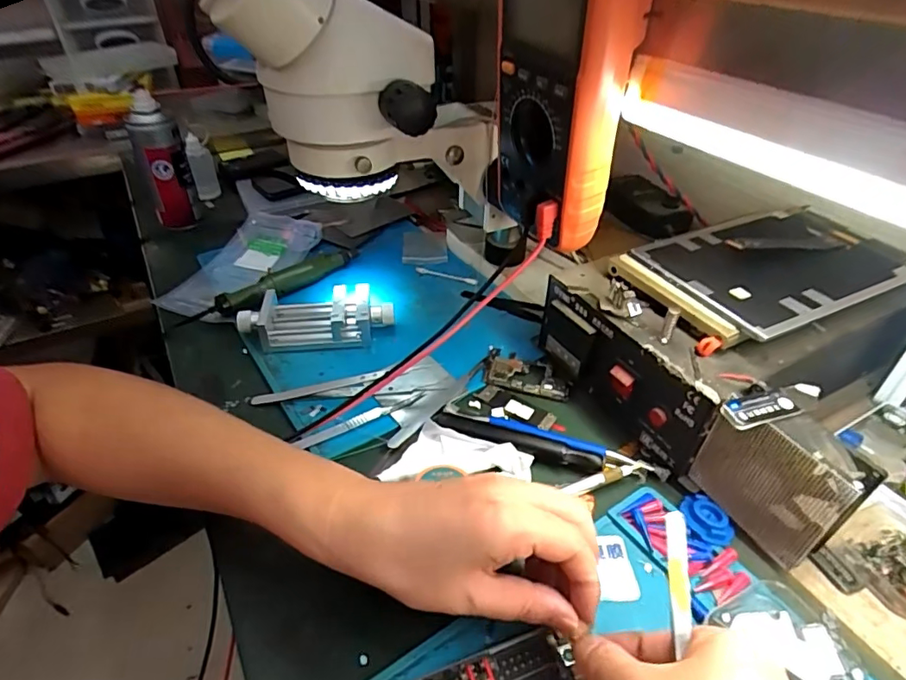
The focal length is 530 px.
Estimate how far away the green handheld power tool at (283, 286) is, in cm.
55.2
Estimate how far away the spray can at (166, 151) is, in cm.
62.0
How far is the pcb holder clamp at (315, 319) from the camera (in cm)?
50.0
